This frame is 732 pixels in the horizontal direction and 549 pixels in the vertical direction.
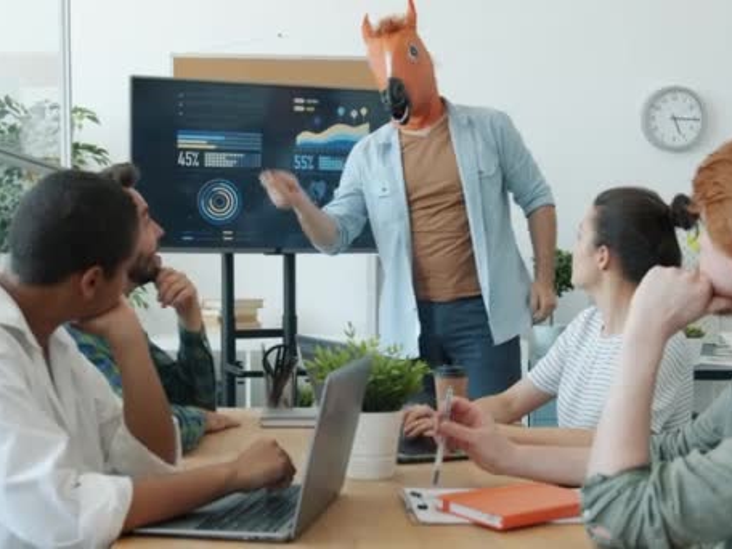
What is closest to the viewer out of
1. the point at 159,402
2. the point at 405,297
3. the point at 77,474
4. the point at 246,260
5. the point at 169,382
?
the point at 77,474

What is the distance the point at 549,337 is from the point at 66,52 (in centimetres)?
251

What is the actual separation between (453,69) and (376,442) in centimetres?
419

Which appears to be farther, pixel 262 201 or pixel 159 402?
pixel 262 201

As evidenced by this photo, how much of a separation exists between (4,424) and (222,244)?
7.60 ft

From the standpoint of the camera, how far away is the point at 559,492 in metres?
1.36

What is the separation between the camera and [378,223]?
290 cm

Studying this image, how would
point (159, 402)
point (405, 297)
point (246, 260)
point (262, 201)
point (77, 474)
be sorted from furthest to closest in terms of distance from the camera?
point (246, 260), point (262, 201), point (405, 297), point (159, 402), point (77, 474)

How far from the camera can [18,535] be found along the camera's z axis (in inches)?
47.4

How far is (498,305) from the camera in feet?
9.13

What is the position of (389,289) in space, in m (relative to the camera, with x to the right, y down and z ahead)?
(0.07, 0.04, 2.88)

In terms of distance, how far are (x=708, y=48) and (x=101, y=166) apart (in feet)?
10.9

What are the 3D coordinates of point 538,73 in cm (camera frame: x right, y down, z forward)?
(94, -110, 543)

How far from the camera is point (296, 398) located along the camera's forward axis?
7.20 feet

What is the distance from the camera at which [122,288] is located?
4.81 feet

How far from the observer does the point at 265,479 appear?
1.33 metres

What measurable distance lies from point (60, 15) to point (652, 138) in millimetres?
3098

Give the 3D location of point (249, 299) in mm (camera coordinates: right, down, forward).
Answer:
(-606, 130, 5211)

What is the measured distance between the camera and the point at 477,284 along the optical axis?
111 inches

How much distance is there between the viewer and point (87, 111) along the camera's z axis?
206 inches

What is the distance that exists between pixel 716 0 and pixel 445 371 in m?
4.46

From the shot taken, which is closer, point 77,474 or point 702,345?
point 77,474

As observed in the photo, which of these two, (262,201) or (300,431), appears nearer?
(300,431)
